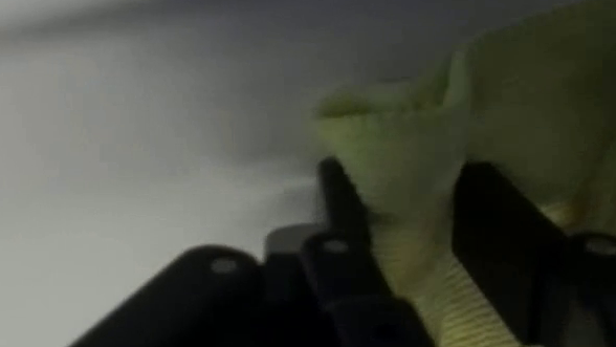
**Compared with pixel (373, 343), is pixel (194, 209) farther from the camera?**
Yep

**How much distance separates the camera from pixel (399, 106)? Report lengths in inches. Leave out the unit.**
6.4

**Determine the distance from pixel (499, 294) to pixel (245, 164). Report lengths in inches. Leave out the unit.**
2.3

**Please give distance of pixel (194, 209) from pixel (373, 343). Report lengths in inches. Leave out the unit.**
3.3

